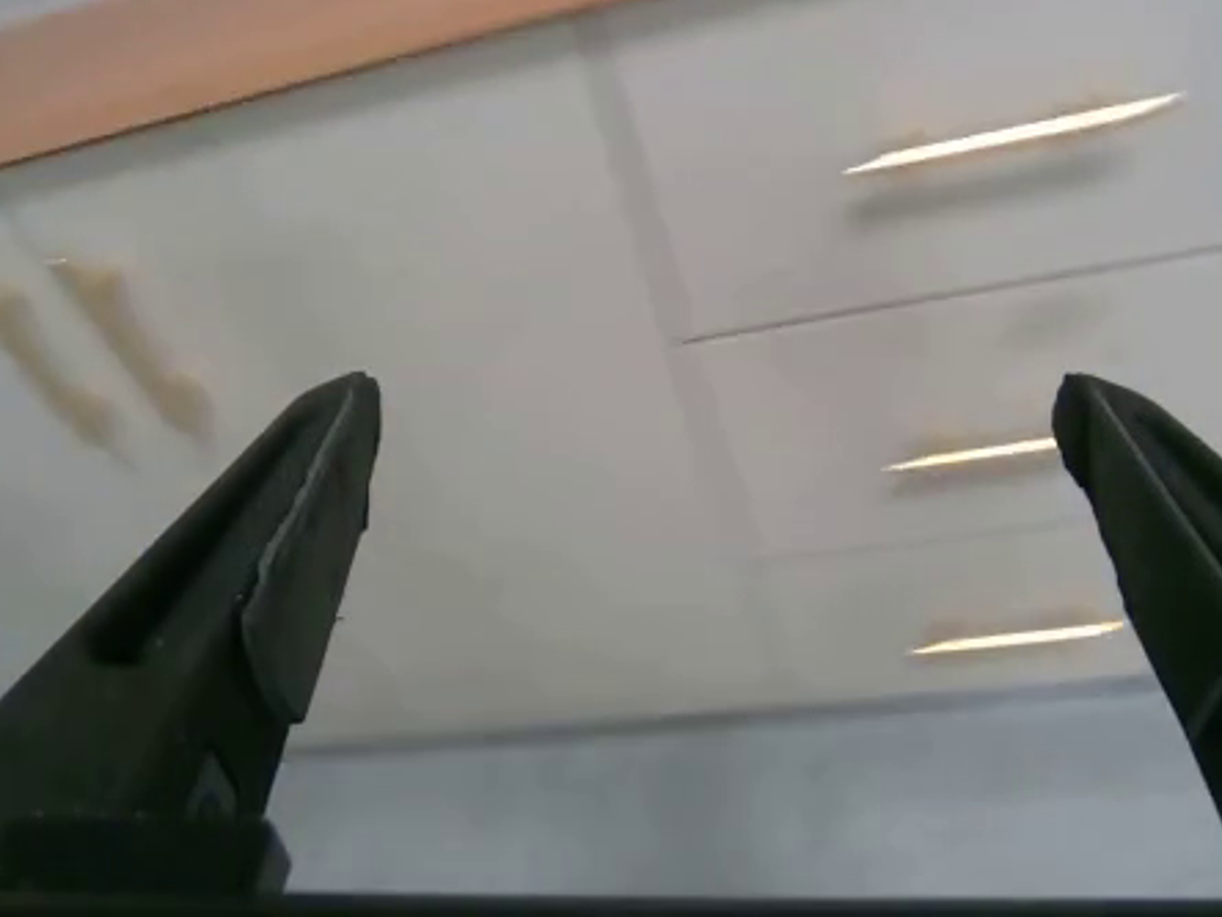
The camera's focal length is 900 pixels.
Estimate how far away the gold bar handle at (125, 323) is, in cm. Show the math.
Actual size: about 14.2 cm
Edges: (82, 265), (203, 429)
Size in the image = sqrt((203 - 82)^2 + (429 - 265)^2) = 204 px
Distance from the camera = focal length * actual size / size in the image = 900 * 14.2 / 204 = 62.6 cm
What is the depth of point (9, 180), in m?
0.543
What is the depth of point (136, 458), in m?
0.699
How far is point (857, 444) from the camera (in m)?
0.669
